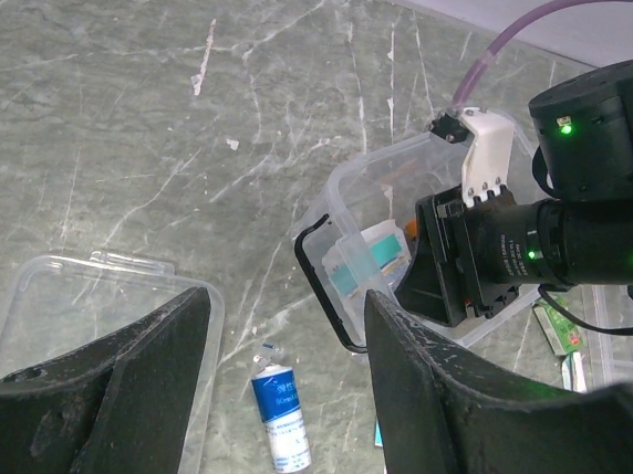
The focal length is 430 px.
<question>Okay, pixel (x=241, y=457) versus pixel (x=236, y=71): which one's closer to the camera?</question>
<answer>pixel (x=241, y=457)</answer>
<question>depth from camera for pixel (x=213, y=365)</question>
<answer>14.6 in</answer>
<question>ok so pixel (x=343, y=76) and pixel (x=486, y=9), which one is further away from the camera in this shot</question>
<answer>pixel (x=486, y=9)</answer>
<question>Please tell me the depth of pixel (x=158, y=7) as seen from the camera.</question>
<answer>18.4 in</answer>
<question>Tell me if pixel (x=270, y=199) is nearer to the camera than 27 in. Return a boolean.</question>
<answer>true</answer>
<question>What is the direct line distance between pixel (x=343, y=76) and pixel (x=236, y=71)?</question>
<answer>5.1 in</answer>
